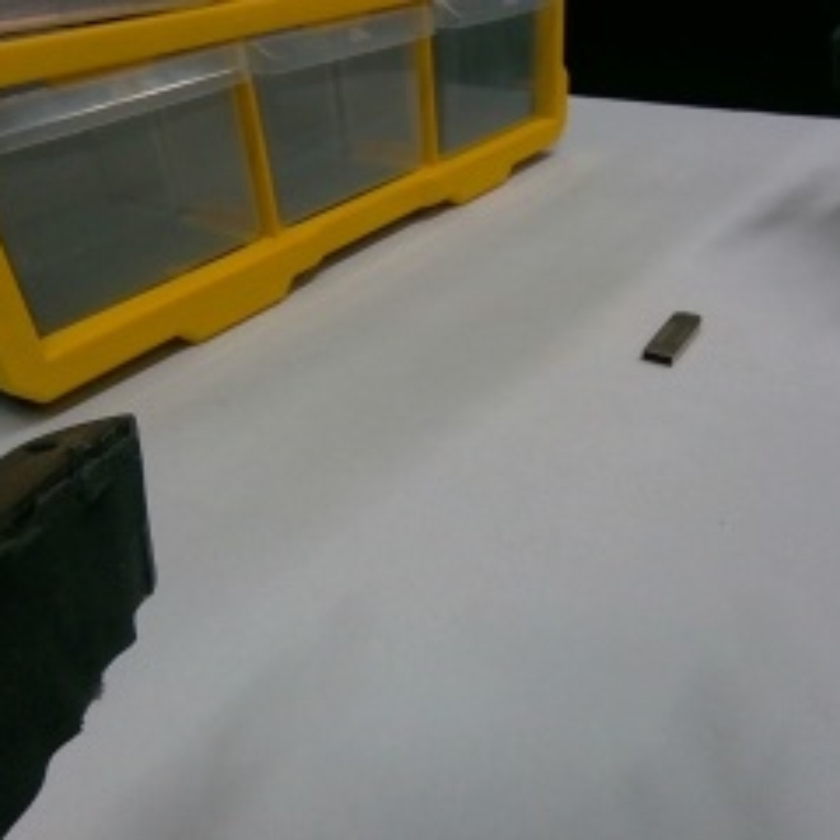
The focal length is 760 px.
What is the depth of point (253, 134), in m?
0.32
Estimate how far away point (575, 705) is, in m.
0.17
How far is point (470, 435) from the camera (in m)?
0.26
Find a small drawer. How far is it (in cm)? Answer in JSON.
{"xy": [110, 152], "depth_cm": 27.1}
